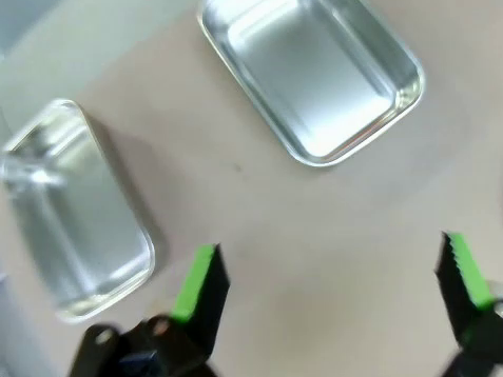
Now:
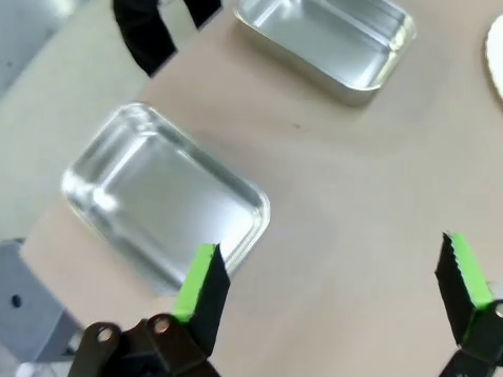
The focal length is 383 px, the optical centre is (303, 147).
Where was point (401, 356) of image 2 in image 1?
out of view
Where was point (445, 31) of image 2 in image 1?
[485, 94]
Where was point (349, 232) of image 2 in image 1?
[254, 301]
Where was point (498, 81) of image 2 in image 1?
out of view
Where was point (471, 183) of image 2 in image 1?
[422, 301]
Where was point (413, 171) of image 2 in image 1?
[356, 264]
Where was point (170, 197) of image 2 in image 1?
[98, 196]
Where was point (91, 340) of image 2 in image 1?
on the gripper
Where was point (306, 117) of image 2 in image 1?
[255, 159]
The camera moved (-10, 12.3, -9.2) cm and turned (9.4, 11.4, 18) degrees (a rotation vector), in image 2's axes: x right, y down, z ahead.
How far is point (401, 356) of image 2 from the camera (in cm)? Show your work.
Match in image 1: out of view, so can't triangulate
Depth ≈ 34.5 cm
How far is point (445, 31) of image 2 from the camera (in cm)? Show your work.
Match in image 1: (485, 94)
Lens distortion: too large to triangulate
Depth ≈ 47.9 cm
